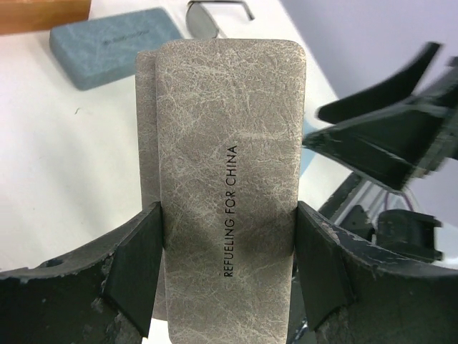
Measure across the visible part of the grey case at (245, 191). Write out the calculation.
Physical span ≈ 6.1 cm
Edges: (161, 191), (297, 191)
Apparent span = 297 − 161 = 136 px
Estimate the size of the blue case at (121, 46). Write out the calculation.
Physical span ≈ 16.1 cm
Edges: (58, 61), (180, 33)
Apparent span = √((180 − 58)² + (61 − 33)²) = 125 px
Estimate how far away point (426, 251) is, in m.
0.361
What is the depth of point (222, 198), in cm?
12.4
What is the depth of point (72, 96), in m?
0.325
